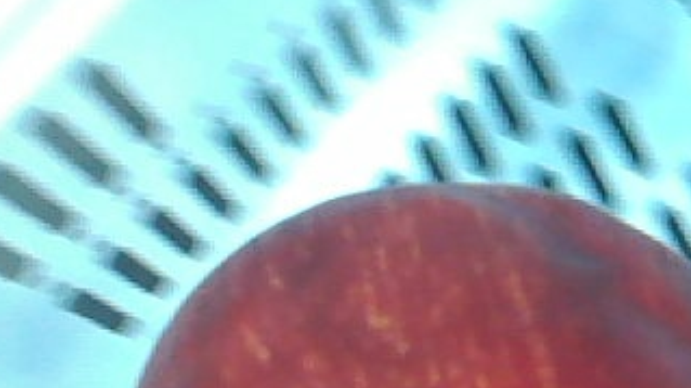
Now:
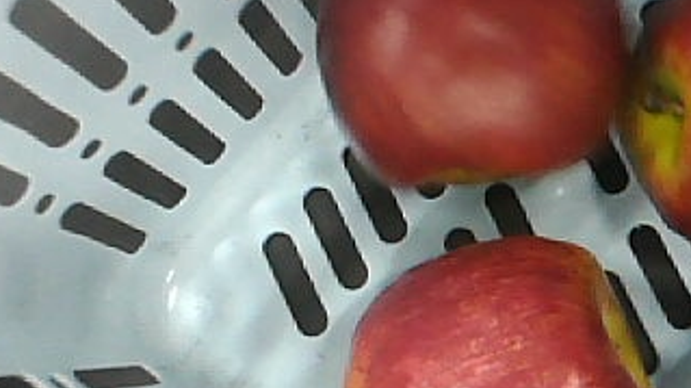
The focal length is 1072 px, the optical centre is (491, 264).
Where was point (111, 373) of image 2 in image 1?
out of view
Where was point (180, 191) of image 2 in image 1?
[171, 284]
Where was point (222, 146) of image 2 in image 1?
[208, 246]
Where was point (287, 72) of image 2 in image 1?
[266, 185]
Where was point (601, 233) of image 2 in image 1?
hidden
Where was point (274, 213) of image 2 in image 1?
hidden
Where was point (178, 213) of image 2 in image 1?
[169, 303]
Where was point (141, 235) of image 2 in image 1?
[136, 321]
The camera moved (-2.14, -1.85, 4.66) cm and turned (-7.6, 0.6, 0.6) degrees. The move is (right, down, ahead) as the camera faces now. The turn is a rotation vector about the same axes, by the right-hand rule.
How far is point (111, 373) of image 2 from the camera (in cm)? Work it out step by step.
Same point in image 1: out of view, so can't triangulate
Depth by eye ≈ 28.2 cm
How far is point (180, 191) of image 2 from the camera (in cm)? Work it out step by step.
Same point in image 1: (171, 284)
Lens distortion: small
With the camera's turn undone = (171, 284) rotated by (7.6, -0.6, -0.6) degrees = (156, 145)
Disparity in y = 145 − 191 = -46 px
Pixels from centre = 145 − 264 = -119 px
Depth = (focal length × move down − pixels from centre × move ahead) ÷ disparity = (1072 × (-1.85) − (-119) × 4.66) ÷ (-46) = (-1983.2 − (-554.54)) ÷ (-46) = -1428.66 ÷ (-46) = 31.1 cm
